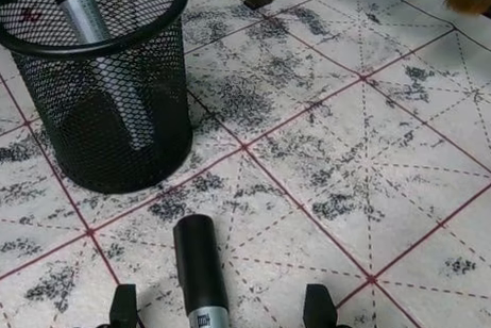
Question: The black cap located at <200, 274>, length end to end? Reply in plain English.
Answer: The length of the black cap located at <200, 274> is about 43 mm.

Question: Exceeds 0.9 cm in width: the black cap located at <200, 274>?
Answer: yes

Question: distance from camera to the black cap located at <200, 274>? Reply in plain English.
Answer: Seen from the camera, the black cap located at <200, 274> lies at a depth of 184 mm.

